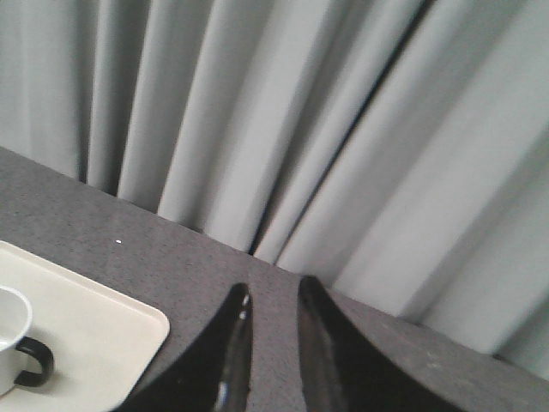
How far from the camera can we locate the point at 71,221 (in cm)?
69.4

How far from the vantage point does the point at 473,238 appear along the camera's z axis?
0.660m

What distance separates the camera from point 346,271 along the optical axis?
77.5 centimetres

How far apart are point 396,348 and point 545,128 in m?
0.389

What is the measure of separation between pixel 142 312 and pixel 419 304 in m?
0.466

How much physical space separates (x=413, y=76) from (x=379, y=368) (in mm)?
545

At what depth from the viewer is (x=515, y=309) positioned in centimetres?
69.0

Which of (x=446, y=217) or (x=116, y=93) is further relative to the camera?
(x=116, y=93)

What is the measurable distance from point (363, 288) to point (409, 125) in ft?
1.031

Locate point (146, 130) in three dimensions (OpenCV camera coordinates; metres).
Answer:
(-0.215, -0.113, 0.726)

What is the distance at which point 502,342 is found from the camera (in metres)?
0.725

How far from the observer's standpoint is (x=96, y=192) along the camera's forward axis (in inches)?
30.49

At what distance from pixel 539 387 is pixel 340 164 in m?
0.504

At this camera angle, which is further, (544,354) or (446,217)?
(544,354)

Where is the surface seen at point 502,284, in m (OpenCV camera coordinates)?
(0.373, 0.143, 0.690)

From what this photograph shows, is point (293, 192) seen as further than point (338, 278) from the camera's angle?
No

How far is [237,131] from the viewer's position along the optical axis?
685mm

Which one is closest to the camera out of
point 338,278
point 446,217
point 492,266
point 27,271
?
point 27,271

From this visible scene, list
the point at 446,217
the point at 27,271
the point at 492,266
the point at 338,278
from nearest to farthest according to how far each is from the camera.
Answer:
the point at 27,271 → the point at 446,217 → the point at 492,266 → the point at 338,278

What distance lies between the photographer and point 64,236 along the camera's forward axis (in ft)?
2.182

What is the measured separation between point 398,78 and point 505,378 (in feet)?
1.713

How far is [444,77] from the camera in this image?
572mm

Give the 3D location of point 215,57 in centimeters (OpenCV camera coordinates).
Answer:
(-8.2, -20.2, 61.6)
